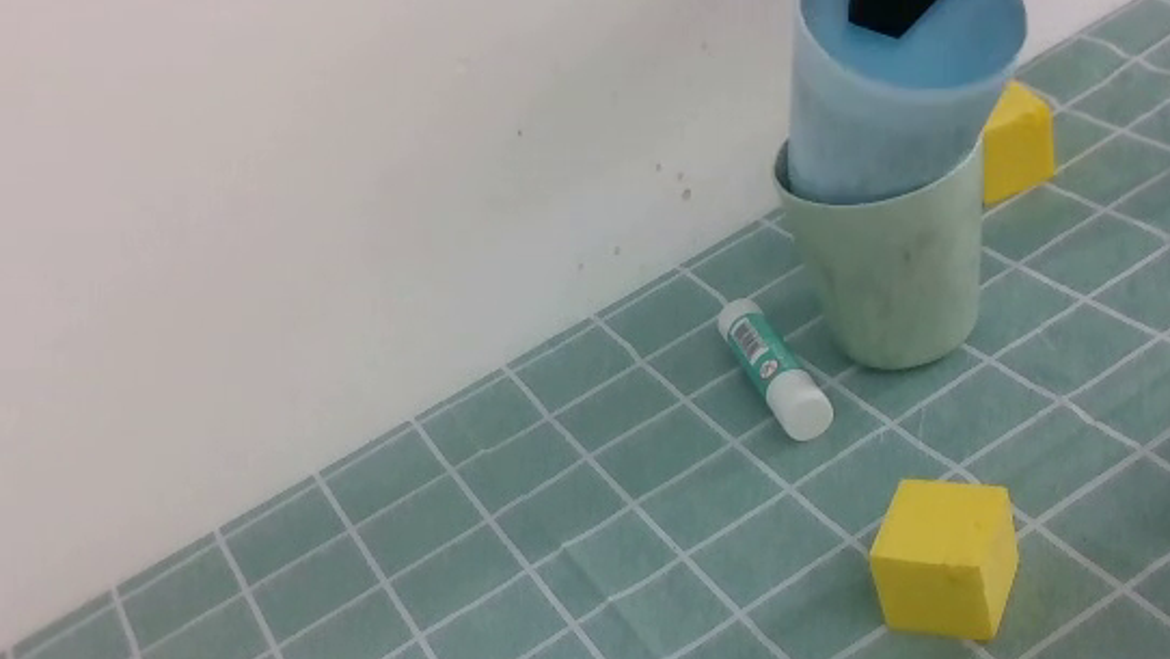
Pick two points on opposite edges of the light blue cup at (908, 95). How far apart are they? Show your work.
Real span ≈ 6.8 cm
Edge pixels: (793, 95), (998, 95)
Span in the image = 998 − 793 = 205 px
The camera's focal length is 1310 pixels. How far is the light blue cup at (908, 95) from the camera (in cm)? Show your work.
Distance = focal length × real span / span in the image = 1310 × 6.8 / 205 = 43.5 cm
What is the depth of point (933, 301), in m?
0.494
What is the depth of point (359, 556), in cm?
53.1
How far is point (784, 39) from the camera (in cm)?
60.0
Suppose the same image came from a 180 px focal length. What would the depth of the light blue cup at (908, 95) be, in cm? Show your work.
Distance = focal length × real span / span in the image = 180 × 6.8 / 205 = 6.0 cm
